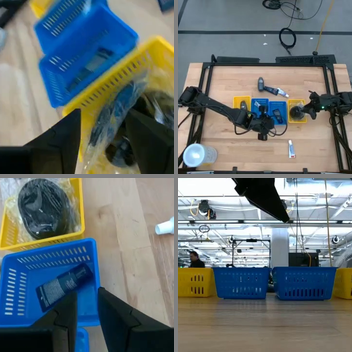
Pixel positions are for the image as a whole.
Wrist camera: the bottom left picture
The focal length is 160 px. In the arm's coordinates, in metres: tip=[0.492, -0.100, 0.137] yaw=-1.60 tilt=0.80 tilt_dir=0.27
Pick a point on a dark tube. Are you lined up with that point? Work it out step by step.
Dark tube: at (62, 285)
Going straight down, the gripper lands at: (105, 315)
Offset right in the picture ~ -0.060 m
Offset up in the picture ~ 0.044 m
Picture right, in the arm's axes = (cos(yaw), sin(yaw)) = (cos(-1.60), sin(-1.60)) = (-0.029, -1.000)
Picture up, in the arm's axes = (-sin(yaw), cos(yaw)) = (1.000, -0.029)
Move = offset right * picture right + offset up * picture up = -0.060 * (-0.029, -1.000) + 0.044 * (1.000, -0.029) = (0.046, 0.059) m
Goal = tip + move = (0.492, -0.100) + (0.046, 0.059) = (0.538, -0.041) m
Length of the move = sqrt(0.046**2 + 0.059**2) = 0.075 m
Lined up (within 0.02 m)? 0.075 >= 0.02, so no
